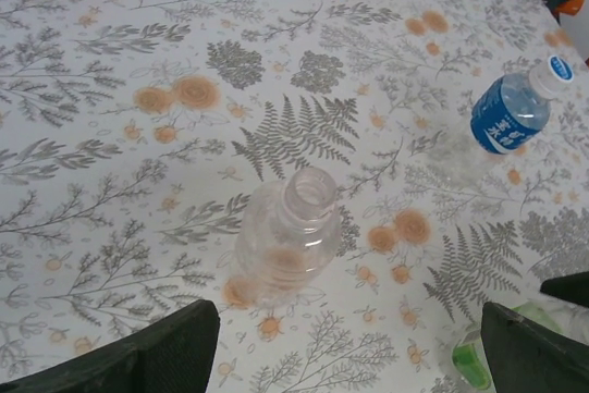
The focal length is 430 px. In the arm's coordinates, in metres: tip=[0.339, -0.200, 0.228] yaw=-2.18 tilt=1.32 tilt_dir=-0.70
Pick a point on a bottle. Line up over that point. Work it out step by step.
Bottle: at (289, 237)
Where the gripper would land: (255, 389)
Gap right in the image ≈ -0.006 m, after correcting for the viewing angle (in raw pixels, the point is right of the landing spot)
Gap up in the image ≈ 0.069 m
Image right, in the arm's axes = (cos(yaw), sin(yaw)) = (cos(-2.18), sin(-2.18)) = (-0.572, -0.820)
Image up, in the arm's axes = (-sin(yaw), cos(yaw)) = (0.820, -0.572)
Move = gap right × image right + gap up × image up = -0.006 × (-0.572, -0.820) + 0.069 × (0.820, -0.572) = (0.060, -0.035) m
Goal = tip + move = (0.339, -0.200) + (0.060, -0.035) = (0.399, -0.235) m
Distance to move = √(0.060² + (-0.035)²) = 0.069 m
Already lined up (within 0.02 m)? 0.069 ≥ 0.02, so no
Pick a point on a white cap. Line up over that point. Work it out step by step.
White cap: at (550, 77)
Where the gripper would land: (255, 389)
Gap right in the image ≈ 0.200 m
Gap up in the image ≈ 0.244 m
Image right, in the arm's axes = (cos(yaw), sin(yaw)) = (cos(-2.18), sin(-2.18)) = (-0.572, -0.820)
Image up, in the arm's axes = (-sin(yaw), cos(yaw)) = (0.820, -0.572)
Move = gap right × image right + gap up × image up = 0.200 × (-0.572, -0.820) + 0.244 × (0.820, -0.572) = (0.086, -0.304) m
Goal = tip + move = (0.339, -0.200) + (0.086, -0.304) = (0.425, -0.504) m
Distance to move = √(0.086² + (-0.304)²) = 0.316 m
Already lined up (within 0.02 m)? 0.316 ≥ 0.02, so no
